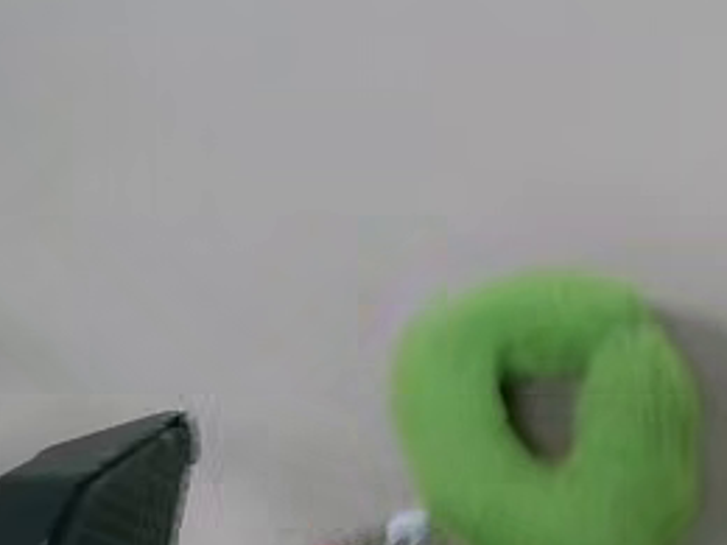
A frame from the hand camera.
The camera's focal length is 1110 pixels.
- Which object, the point at (552, 532) or the point at (697, 347), has more distance to the camera? Tell me briefly.
- The point at (697, 347) is farther.
- Range to the point at (669, 431)? Tell me briefly.
- The point at (669, 431) sits about 19.0 cm away.
- Please report the distance between the lens and the point at (722, 417). Tell me briefly.
- Its depth is about 20.9 cm.
- i need the depth for the point at (336, 493)
Tell me briefly.
- I'd say 23.3 cm.
- Camera distance of the point at (602, 320)? Tell me briefly.
- 21.1 cm, roughly.
- Based on this photo, what's the distance between the point at (336, 493) and the point at (552, 532)? Tell me briefly.
- Around 5.8 cm, point to point.
- Please compute the straight-line distance between the point at (432, 479) and the point at (669, 431). Tell me briefly.
- They're about 4.6 cm apart.
